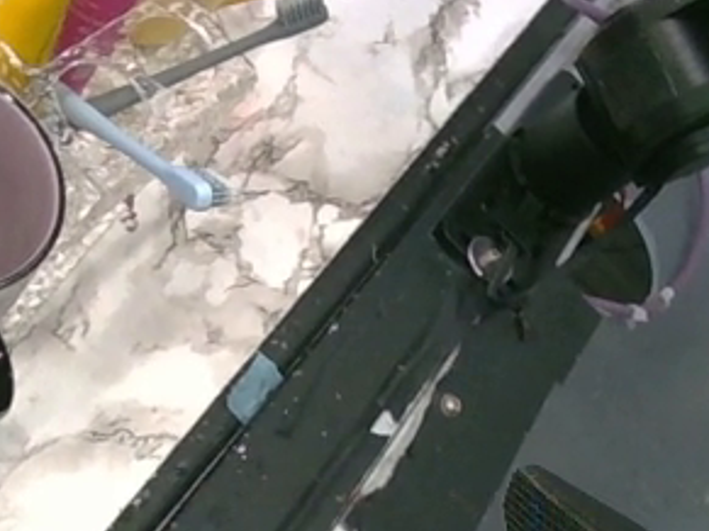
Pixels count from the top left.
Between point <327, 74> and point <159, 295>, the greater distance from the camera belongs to point <327, 74>.
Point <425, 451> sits 0.480 metres from the camera.
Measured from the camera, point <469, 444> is 0.497 metres away.
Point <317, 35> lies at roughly 0.568 metres from the camera.
